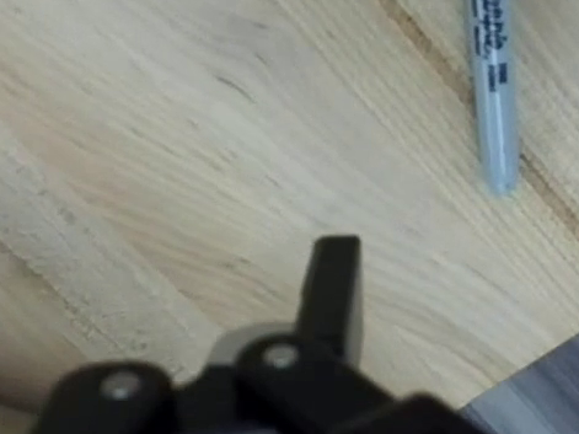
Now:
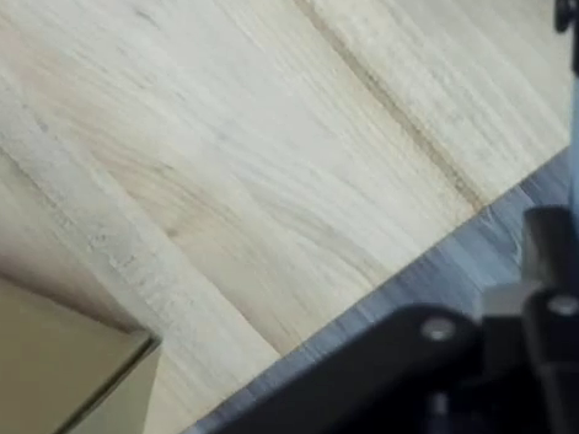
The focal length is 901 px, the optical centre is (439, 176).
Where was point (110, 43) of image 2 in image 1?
[176, 116]
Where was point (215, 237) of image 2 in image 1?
hidden
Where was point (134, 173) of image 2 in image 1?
[195, 270]
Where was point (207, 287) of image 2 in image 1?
hidden
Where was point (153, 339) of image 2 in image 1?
out of view
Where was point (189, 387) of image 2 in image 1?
out of view
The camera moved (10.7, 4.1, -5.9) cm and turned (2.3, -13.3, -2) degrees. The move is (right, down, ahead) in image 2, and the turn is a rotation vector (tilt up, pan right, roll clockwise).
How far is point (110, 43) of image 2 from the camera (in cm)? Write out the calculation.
Same point in image 1: (176, 116)
Lens distortion: small
Corrected for the turn = (176, 116) rotated by (-2.3, 13.3, 2) degrees = (394, 149)
Shift in x = 394 - 110 = 284 px
Pixels from centre = 394 - 439 = -45 px
Depth = (focal length × move right - pixels from centre × move ahead) / shift = (901 × 10.7 - (-45) × (-5.9)) / 284 = (9640.7 - 265.5) / 284 = 9375.2 / 284 = 33.0 cm
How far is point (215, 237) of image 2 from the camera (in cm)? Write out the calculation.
Same point in image 1: hidden, so can't triangulate
Depth by eye ≈ 35.1 cm
